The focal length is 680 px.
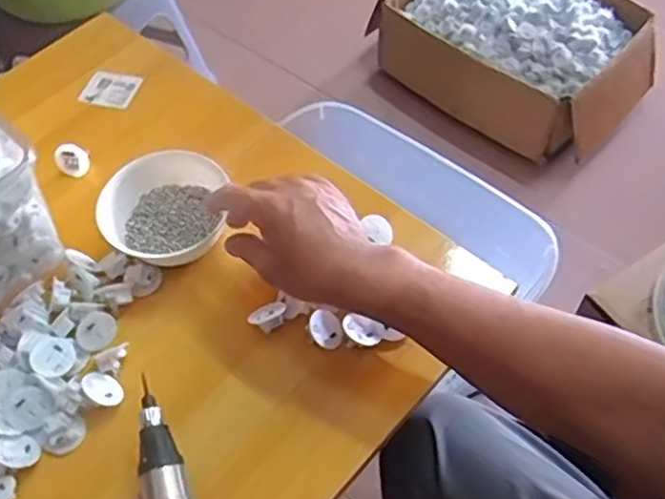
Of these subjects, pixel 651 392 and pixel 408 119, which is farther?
pixel 408 119

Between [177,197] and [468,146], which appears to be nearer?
[177,197]

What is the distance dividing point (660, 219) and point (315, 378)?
1.000m

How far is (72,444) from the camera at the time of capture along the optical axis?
1.702 feet

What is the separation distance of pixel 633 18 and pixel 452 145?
410mm

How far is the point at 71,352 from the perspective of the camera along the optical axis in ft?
1.779

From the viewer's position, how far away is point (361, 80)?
138.7cm

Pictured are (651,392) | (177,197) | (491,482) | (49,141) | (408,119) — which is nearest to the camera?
(651,392)

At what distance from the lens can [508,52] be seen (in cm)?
118.1

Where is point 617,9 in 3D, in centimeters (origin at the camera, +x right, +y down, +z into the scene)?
(52.4, -44.2, 124.3)

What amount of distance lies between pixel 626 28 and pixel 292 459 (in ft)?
3.558

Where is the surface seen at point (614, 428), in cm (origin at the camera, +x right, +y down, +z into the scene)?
(16.6, 10.6, 39.5)

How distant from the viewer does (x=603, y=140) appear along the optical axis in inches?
47.71

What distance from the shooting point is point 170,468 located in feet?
1.472

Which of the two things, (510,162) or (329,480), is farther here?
(510,162)

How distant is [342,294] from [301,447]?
0.129 meters

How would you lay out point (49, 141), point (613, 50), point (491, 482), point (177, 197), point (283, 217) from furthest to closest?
point (613, 50) → point (49, 141) → point (177, 197) → point (491, 482) → point (283, 217)

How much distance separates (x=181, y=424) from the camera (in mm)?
534

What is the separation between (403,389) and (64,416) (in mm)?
262

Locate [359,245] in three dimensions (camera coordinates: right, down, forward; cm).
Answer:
(1.9, -0.3, 48.9)

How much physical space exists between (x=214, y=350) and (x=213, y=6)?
5.821ft

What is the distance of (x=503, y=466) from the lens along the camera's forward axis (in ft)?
1.834

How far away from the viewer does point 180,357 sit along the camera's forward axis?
1.815 feet
